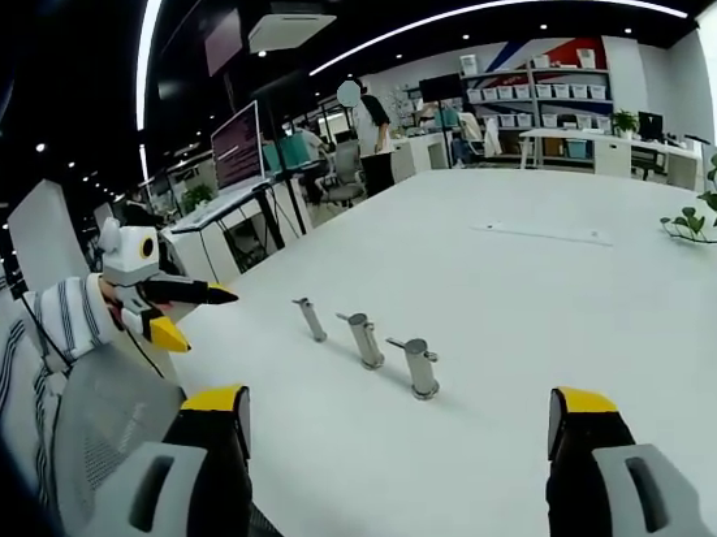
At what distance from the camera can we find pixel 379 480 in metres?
0.17

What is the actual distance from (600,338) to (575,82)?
5.17 m

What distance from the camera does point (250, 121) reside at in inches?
26.62

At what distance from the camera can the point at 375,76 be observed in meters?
5.15

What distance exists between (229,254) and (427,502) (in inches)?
80.91

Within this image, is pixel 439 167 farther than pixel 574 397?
Yes

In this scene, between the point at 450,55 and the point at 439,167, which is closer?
the point at 439,167

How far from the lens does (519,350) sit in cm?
24.4

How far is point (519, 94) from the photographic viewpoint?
3525mm

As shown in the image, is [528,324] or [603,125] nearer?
[528,324]

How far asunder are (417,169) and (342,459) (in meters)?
3.51

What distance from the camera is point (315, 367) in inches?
12.30

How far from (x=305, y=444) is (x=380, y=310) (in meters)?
0.21

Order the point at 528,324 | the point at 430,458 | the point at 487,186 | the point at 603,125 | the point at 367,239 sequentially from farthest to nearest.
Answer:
the point at 603,125 → the point at 487,186 → the point at 367,239 → the point at 528,324 → the point at 430,458

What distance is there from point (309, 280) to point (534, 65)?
5.33m

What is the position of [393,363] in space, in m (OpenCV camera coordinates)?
(0.037, 0.103, 0.286)

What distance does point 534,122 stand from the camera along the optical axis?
11.881ft

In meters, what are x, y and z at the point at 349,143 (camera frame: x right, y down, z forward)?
(-0.129, -1.454, 2.994)

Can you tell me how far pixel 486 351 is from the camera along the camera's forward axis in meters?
0.26

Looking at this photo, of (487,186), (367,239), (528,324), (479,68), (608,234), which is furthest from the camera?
(479,68)

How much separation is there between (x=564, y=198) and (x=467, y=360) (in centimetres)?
58.2

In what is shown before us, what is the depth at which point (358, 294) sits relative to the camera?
42.8 centimetres

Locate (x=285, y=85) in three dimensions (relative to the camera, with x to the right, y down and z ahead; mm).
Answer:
(-563, -1323, 1637)
